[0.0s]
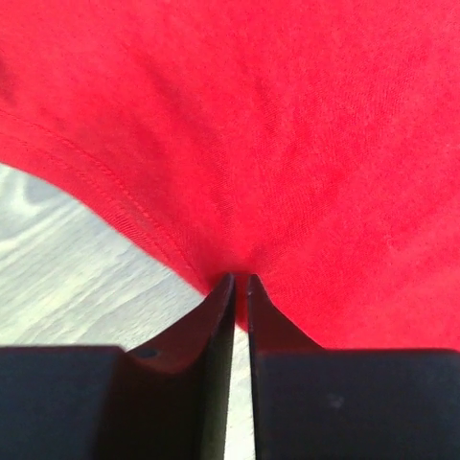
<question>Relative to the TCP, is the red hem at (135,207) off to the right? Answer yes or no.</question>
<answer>no</answer>
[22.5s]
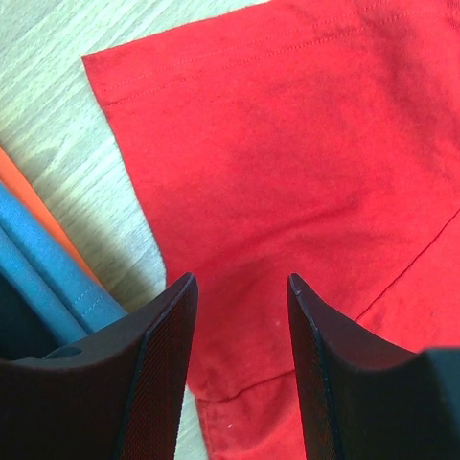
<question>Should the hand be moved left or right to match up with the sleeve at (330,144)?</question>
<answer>right</answer>
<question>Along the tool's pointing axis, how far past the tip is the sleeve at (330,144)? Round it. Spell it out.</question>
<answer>two inches</answer>
